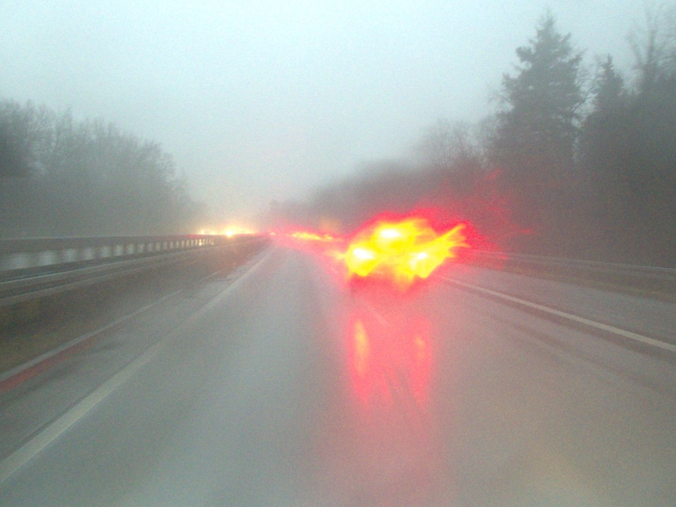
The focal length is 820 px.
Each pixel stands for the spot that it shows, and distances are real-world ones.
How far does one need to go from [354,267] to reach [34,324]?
7.41 metres

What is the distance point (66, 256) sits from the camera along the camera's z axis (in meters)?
14.0

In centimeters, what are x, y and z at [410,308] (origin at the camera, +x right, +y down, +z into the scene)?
(159, 115, 1805)

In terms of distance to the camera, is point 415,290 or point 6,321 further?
point 415,290

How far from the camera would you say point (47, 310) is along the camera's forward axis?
47.3 ft

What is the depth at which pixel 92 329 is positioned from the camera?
11950mm

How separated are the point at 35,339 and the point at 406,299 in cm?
930

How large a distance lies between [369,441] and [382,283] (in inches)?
467

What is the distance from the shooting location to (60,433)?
640cm

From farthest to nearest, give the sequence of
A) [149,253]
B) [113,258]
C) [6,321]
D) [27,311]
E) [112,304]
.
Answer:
[149,253], [113,258], [112,304], [27,311], [6,321]

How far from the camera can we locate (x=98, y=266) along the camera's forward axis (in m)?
16.8

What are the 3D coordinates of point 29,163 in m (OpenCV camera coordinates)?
(-4.24, -1.18, 11.14)

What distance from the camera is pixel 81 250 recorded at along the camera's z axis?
15.2m

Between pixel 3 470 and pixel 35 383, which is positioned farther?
pixel 35 383

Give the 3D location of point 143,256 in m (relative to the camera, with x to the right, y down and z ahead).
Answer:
(-4.94, 0.07, 20.69)

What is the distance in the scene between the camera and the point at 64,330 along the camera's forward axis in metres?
11.3

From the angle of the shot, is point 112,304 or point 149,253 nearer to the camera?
point 112,304

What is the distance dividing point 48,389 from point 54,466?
3.25 m

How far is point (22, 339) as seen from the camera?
419 inches

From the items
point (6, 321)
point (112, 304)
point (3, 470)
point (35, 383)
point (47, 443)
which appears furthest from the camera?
point (112, 304)

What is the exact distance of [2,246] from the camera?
34.9ft

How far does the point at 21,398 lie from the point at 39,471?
2.47m

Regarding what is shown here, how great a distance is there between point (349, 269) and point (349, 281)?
0.27 meters
